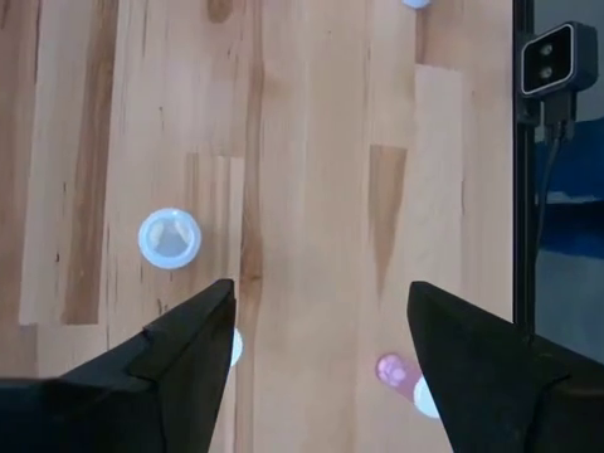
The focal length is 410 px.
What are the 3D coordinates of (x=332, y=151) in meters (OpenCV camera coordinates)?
(0.022, -0.054, 0.297)

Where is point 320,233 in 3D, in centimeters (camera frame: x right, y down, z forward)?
(1.3, 0.5, 29.1)

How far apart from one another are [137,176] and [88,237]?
48 mm

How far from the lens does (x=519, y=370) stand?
0.210 feet

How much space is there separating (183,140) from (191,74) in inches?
1.78

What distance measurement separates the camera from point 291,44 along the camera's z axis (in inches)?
11.54

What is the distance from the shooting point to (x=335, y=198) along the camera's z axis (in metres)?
0.295

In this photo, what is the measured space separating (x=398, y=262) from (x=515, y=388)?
245 millimetres

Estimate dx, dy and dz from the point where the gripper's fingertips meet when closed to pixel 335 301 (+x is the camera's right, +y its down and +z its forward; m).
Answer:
(0.016, 0.033, 0.181)

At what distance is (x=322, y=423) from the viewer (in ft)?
0.929

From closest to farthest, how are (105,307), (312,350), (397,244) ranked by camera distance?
1. (105,307)
2. (312,350)
3. (397,244)

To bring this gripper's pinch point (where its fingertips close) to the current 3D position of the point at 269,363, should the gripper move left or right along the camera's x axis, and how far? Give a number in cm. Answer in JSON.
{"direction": "left", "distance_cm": 3.0}

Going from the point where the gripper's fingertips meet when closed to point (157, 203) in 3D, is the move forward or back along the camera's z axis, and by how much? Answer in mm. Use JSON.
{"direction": "forward", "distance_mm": 151}

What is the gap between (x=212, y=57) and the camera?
0.276m

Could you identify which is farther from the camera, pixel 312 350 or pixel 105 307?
pixel 312 350

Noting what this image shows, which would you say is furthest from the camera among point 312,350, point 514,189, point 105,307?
point 514,189

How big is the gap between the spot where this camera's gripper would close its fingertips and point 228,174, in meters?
0.183

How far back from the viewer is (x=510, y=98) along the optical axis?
0.346 meters

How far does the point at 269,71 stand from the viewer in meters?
0.288

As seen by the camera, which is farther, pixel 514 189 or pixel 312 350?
pixel 514 189

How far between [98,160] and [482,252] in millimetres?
289

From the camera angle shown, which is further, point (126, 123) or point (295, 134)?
point (295, 134)

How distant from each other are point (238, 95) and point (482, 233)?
0.218 meters

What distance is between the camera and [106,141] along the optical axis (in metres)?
0.254

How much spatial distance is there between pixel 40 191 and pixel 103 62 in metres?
0.091

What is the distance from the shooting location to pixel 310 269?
0.287 meters

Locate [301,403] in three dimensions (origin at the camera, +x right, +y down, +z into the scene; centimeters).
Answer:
(-0.1, 12.2, 27.9)
